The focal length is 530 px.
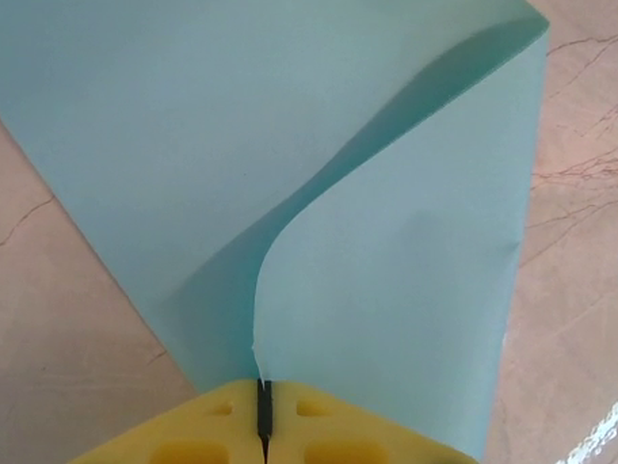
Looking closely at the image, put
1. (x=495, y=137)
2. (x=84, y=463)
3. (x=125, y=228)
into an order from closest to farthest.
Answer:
(x=84, y=463)
(x=125, y=228)
(x=495, y=137)

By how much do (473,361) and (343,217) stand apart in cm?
4.1

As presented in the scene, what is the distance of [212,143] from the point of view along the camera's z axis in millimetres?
93

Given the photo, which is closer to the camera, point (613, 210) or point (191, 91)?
point (191, 91)

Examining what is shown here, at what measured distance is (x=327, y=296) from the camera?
3.94 inches

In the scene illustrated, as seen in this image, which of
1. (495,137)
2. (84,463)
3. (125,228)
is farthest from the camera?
(495,137)

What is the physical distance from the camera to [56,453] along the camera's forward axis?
85 millimetres

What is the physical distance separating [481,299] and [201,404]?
2.43 inches

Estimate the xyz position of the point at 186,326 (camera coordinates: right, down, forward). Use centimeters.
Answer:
(-2.2, 1.6, 9.2)

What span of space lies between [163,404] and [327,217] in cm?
4.4

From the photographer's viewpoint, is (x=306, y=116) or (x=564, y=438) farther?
(x=564, y=438)

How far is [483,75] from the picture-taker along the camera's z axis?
0.112 meters

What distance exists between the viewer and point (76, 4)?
0.279ft

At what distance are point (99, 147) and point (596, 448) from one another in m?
0.121

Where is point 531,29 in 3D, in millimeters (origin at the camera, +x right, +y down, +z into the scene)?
(47, -43, 116)

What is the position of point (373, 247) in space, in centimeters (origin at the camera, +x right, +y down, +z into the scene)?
(1.2, 0.3, 10.3)

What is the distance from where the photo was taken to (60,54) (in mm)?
84

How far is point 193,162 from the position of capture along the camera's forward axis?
3.62 inches

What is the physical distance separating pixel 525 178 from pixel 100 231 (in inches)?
3.39

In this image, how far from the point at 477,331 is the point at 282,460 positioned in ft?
0.197

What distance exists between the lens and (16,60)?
0.270ft

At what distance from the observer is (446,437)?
0.360 feet

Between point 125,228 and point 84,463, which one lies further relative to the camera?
point 125,228
